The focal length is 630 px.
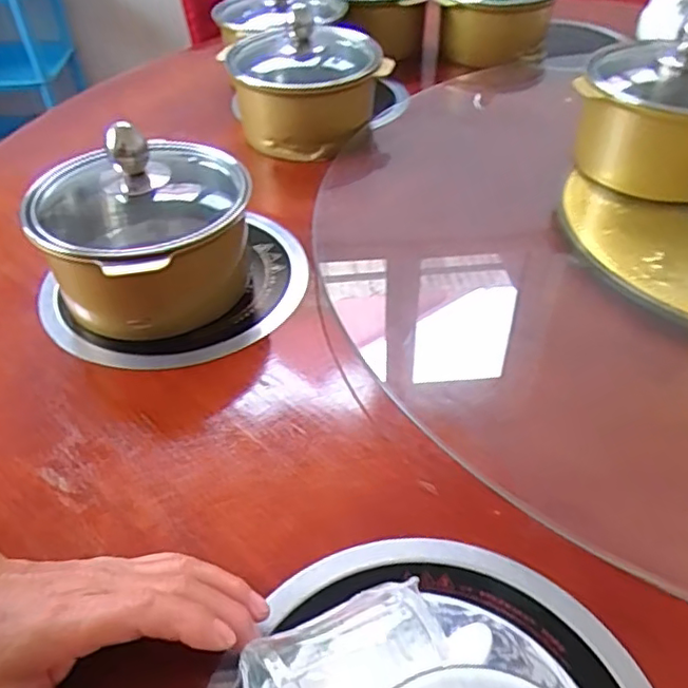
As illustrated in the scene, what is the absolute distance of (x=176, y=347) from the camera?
47.2cm

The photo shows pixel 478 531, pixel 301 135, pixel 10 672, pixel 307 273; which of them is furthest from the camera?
pixel 301 135

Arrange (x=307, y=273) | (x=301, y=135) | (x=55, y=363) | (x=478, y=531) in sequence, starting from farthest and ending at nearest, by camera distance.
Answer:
(x=301, y=135)
(x=307, y=273)
(x=55, y=363)
(x=478, y=531)

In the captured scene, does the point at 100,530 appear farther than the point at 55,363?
No

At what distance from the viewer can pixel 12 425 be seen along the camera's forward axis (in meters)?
0.422

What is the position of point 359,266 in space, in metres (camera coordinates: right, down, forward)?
(0.059, -0.301, 2.448)

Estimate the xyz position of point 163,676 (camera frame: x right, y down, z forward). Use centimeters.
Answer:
(-8.7, 15.9, 30.2)

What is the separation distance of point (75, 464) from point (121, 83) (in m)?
0.559

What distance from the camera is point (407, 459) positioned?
40.5cm

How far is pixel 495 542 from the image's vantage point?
362 mm

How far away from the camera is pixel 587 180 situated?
610 millimetres

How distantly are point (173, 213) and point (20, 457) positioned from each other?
235 millimetres

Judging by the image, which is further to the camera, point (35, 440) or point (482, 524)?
point (35, 440)

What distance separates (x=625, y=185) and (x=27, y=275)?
544 millimetres

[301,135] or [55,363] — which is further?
[301,135]

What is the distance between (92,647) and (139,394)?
0.199 m

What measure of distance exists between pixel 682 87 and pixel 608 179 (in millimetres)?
96

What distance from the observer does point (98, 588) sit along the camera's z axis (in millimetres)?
286

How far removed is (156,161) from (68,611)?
0.333m

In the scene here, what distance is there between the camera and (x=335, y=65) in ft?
2.238

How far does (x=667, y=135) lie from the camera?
55.3 centimetres

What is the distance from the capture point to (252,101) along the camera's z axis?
0.667m

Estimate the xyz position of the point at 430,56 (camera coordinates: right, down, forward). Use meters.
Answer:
(0.130, -0.436, 0.956)
